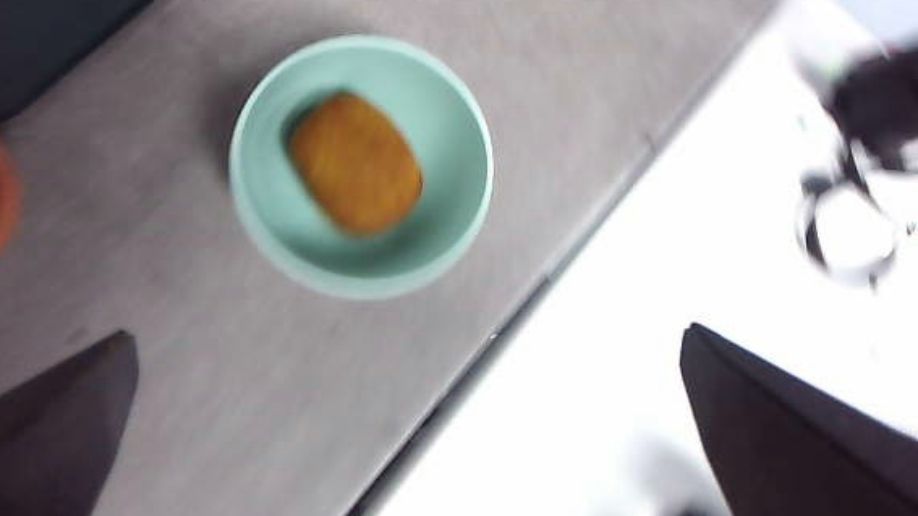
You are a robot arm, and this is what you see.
Query: Confirm or deny: the bowl near (416, 89) is wider than 0.3 meters. Reply YES or NO.
Result: NO
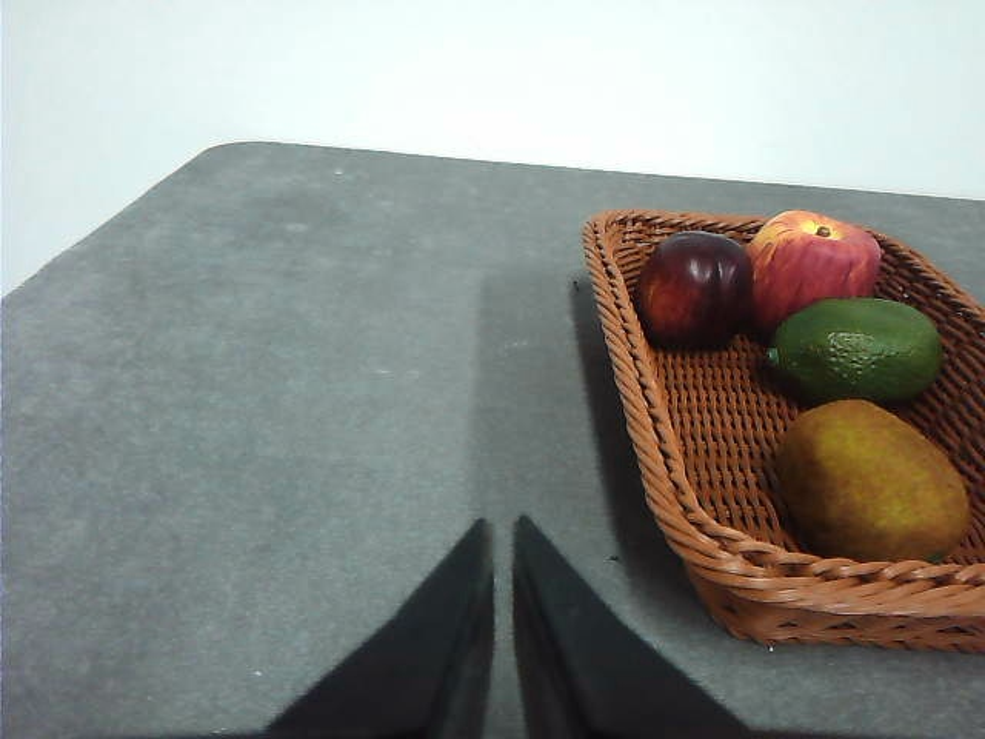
Query: Confirm or deny: the dark purple fruit near (696, 280) is wider than 0.1 meters. Reply YES or NO.
Result: NO
